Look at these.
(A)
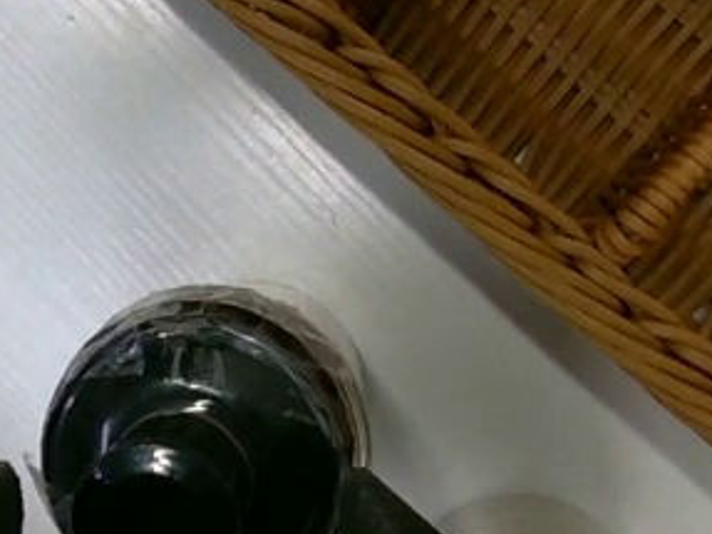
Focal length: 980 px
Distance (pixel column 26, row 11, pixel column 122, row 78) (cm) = 3
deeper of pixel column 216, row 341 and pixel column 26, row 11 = pixel column 26, row 11
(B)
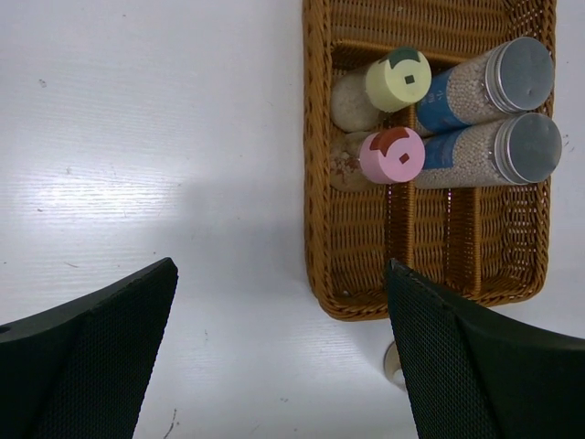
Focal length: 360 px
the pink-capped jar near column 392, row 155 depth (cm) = 30
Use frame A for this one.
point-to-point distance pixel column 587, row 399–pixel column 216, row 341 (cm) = 14
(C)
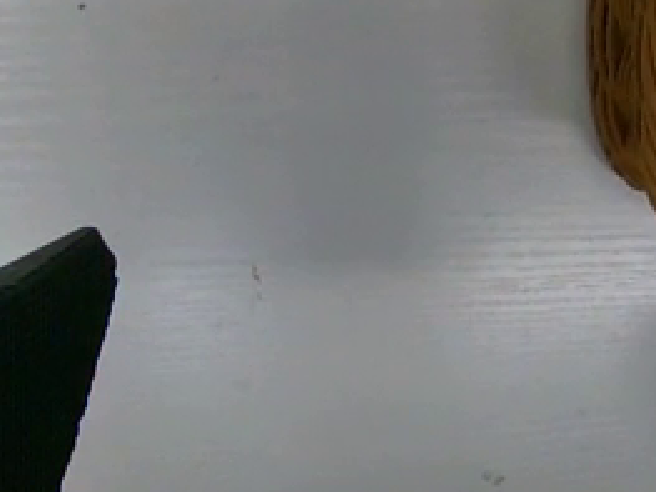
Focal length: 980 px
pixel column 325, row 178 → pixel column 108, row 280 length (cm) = 17
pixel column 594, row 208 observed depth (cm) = 34
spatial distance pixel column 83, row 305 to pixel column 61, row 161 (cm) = 16
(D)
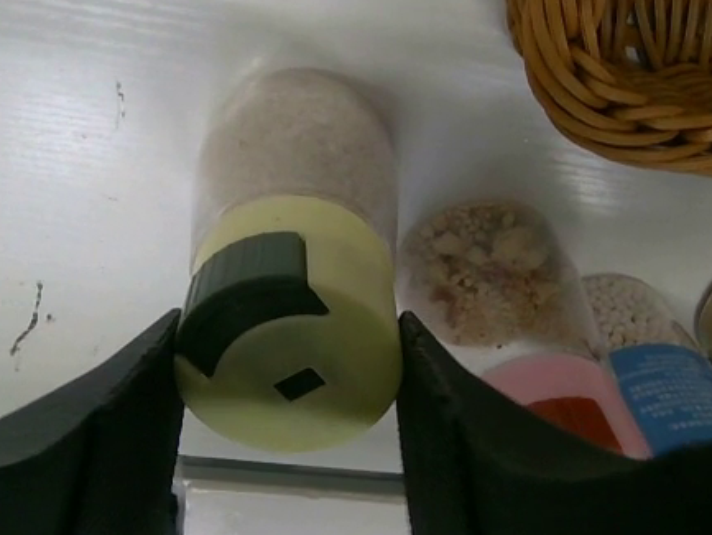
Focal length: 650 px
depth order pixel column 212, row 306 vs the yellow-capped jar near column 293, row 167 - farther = yellow-capped jar near column 293, row 167
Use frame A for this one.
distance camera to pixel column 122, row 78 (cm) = 27
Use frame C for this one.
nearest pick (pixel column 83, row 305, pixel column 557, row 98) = pixel column 83, row 305
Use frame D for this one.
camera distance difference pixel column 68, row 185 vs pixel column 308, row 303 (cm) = 10
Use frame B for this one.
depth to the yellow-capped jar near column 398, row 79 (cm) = 30
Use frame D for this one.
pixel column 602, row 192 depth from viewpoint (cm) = 23
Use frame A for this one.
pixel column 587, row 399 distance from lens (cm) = 27
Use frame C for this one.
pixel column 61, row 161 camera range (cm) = 30
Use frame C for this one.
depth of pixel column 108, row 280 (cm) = 16
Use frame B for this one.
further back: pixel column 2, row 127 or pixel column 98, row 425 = pixel column 2, row 127
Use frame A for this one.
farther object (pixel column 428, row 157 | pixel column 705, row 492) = pixel column 705, row 492
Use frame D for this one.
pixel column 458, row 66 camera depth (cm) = 20
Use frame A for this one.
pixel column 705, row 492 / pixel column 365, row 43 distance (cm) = 15
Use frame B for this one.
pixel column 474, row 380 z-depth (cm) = 7
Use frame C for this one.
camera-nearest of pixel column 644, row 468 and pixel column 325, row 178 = pixel column 325, row 178
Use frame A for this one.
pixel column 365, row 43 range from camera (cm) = 22
